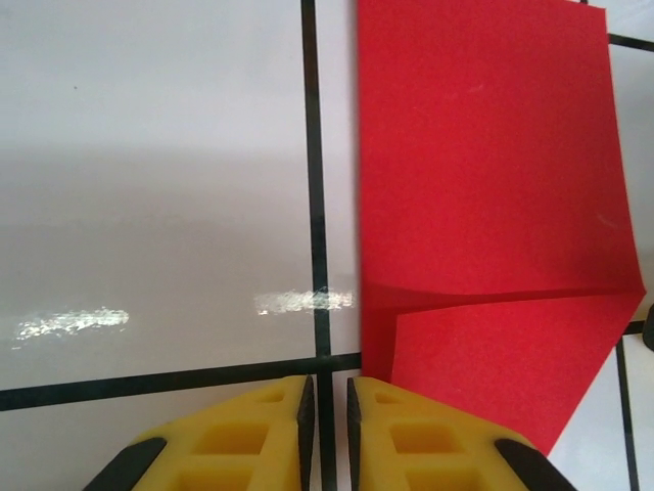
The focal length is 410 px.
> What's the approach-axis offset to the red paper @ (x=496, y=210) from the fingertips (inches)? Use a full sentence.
The forward offset of the red paper @ (x=496, y=210) from the gripper's fingertips along the approach axis is 1.5 in.
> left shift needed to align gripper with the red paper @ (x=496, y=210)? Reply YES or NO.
NO
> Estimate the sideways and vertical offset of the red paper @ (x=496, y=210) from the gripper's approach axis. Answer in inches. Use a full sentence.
It's 1.9 in right and 1.2 in up in the gripper's frame.
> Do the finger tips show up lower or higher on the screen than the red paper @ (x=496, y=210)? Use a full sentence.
In the camera image, the finger tips appear lower than the red paper @ (x=496, y=210).
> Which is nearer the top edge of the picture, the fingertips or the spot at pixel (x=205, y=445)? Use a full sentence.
The fingertips are closer to the top edge than the spot at pixel (x=205, y=445).
